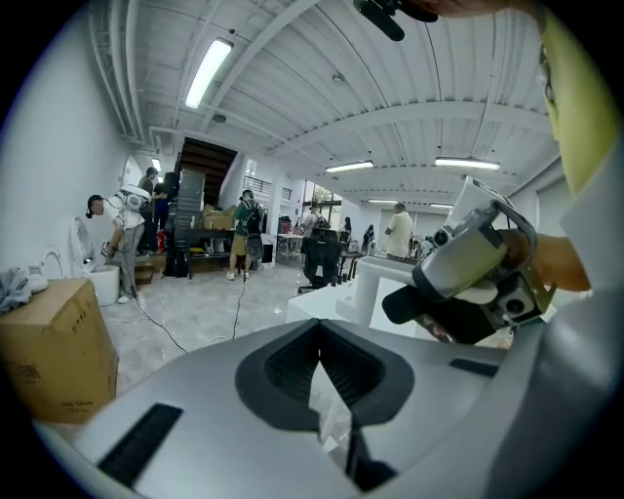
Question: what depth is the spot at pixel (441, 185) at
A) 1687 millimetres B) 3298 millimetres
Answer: B

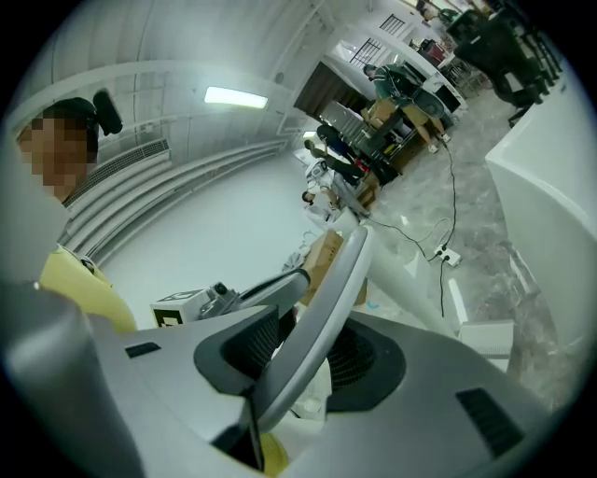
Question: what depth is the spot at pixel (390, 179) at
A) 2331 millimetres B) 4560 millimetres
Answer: A

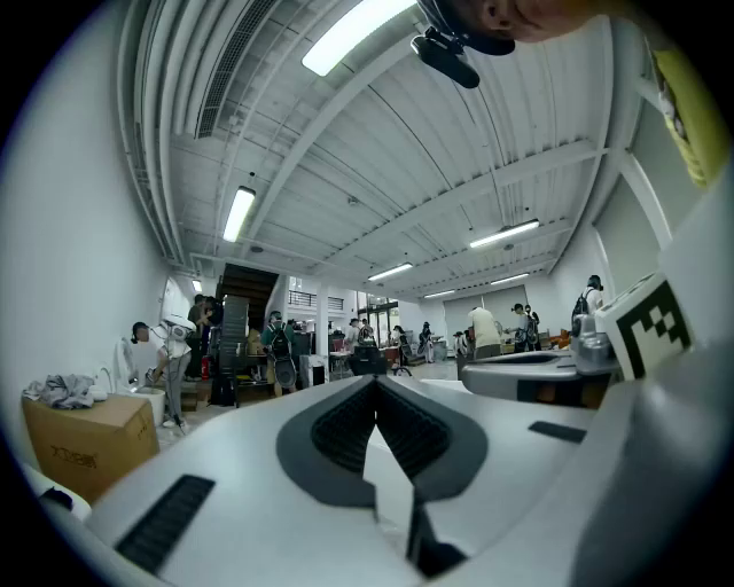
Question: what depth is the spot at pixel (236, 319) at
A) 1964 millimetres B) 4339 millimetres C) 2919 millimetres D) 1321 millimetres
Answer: C

